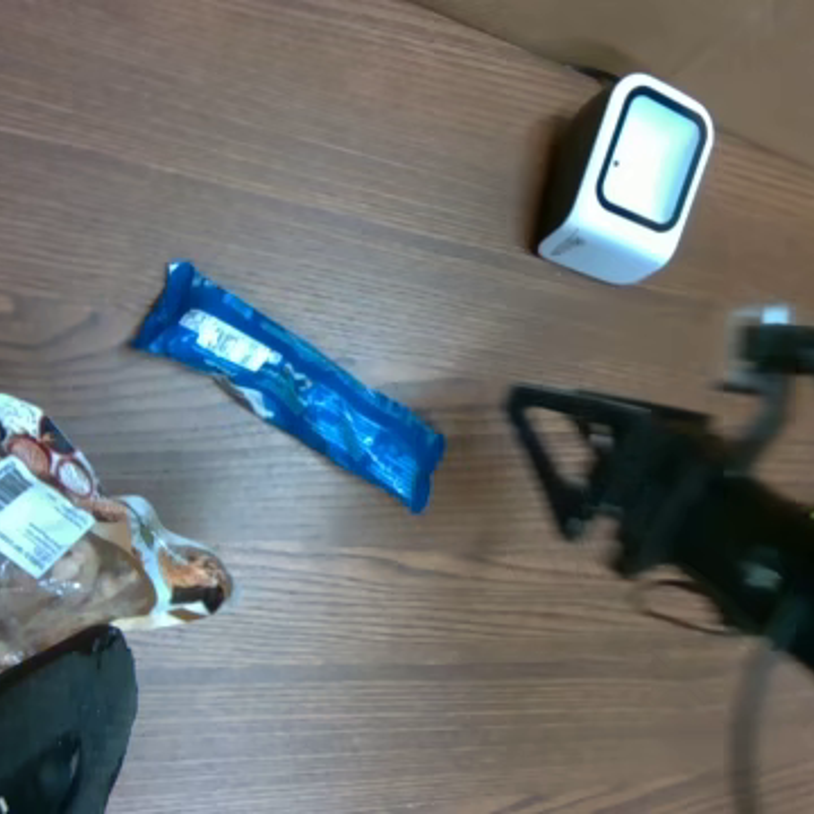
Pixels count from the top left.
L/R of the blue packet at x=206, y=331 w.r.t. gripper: left
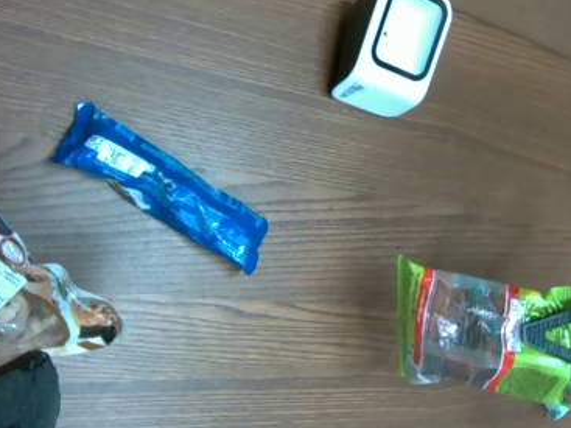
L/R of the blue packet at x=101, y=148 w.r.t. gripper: left
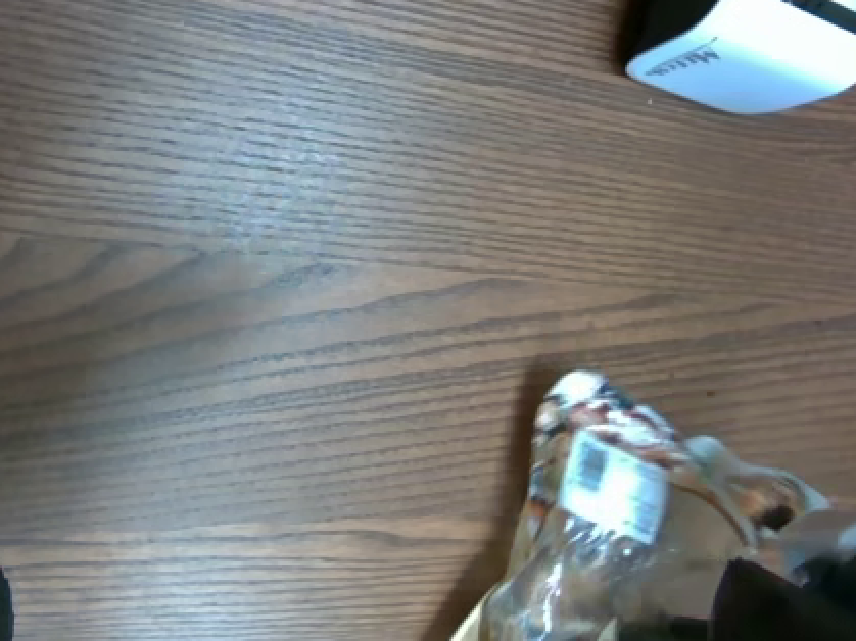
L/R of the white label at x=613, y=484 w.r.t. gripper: right
